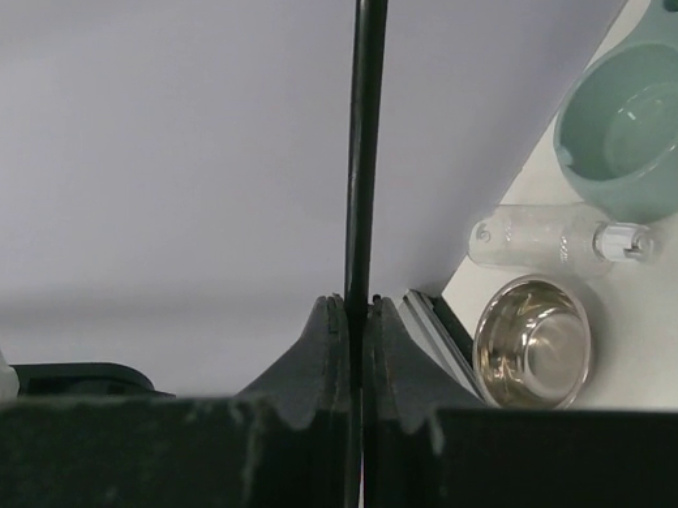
Is point <25, 291> out past 31 centimeters from the camera?
Answer:
yep
Estimate the distance that separates point <25, 291> and point <649, 41>. Answer in centimeters. No need to be exact.
Answer:
67
How far away from the viewer does point <649, 41> sit? Answer in centimeters. No need to be exact.
Answer:
40
Which lies at the greater depth: point <82, 358> or point <89, 218>?
Answer:
point <82, 358>
Which of point <382, 332> and point <629, 321> is at the front, depth-wise?
Answer:
point <382, 332>
